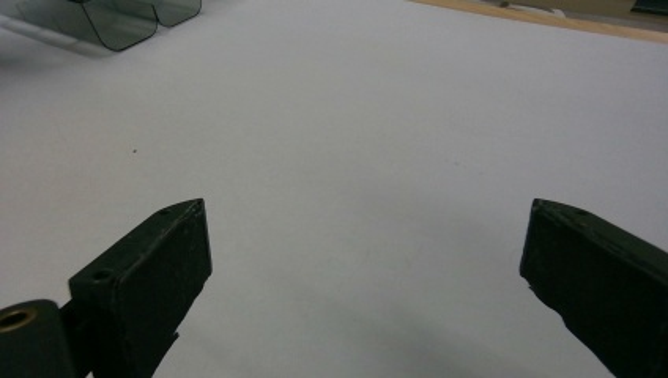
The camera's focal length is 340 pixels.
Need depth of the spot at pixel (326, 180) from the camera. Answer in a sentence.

I'd estimate 18.7 cm.

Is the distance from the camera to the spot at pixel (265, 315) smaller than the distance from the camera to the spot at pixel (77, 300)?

no

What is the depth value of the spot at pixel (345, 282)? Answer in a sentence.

The spot at pixel (345, 282) sits about 14.4 cm away.

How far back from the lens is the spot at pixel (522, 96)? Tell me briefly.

23.9 cm from the camera.

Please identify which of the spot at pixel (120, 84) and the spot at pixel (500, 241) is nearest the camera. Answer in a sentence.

The spot at pixel (500, 241) is nearer the lens.

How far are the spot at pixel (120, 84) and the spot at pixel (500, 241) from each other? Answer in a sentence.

It comes to 28.8 cm.

